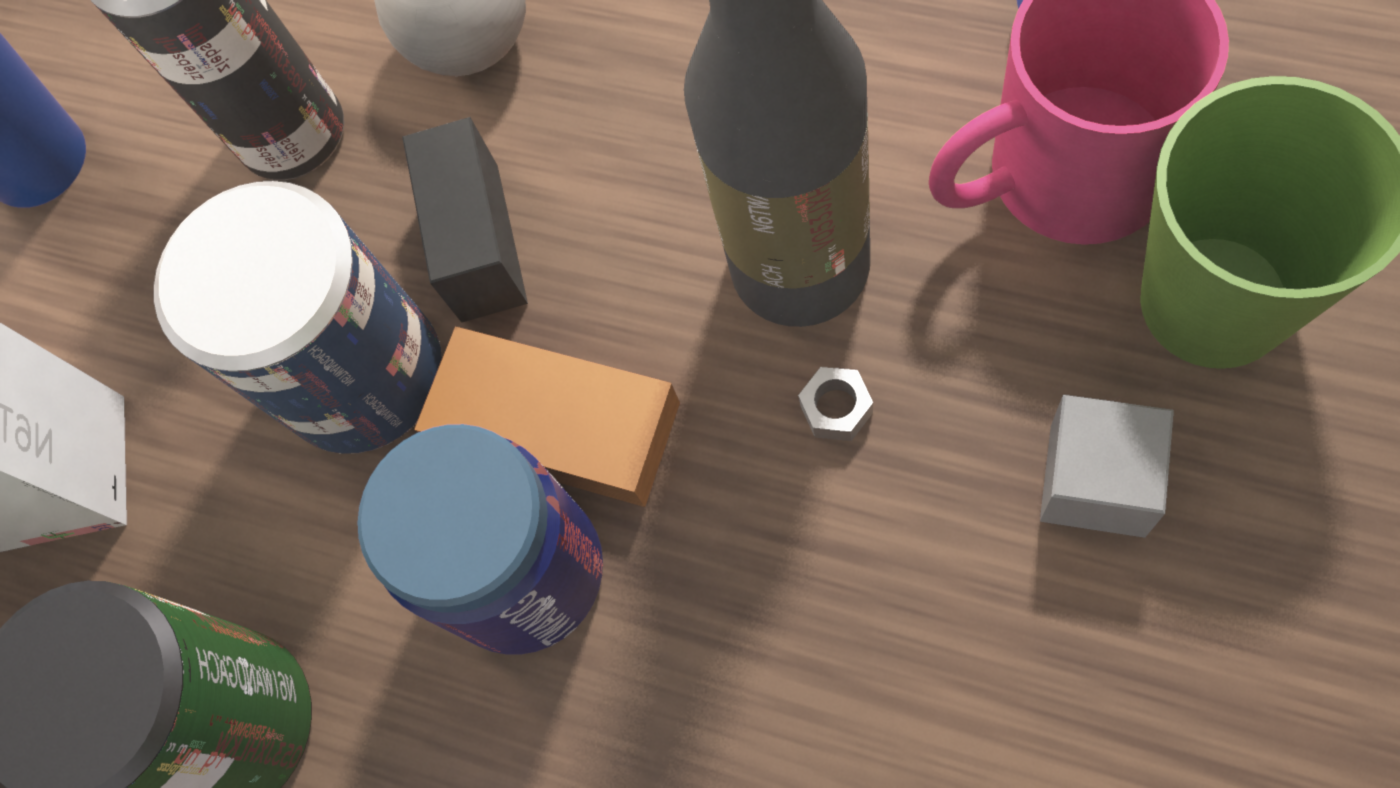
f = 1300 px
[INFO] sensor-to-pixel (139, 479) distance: 56.2 centimeters.
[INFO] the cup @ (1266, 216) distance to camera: 50.6 centimeters.
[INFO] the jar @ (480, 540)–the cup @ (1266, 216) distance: 32.4 centimeters.
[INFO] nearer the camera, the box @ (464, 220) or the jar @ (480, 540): The jar.
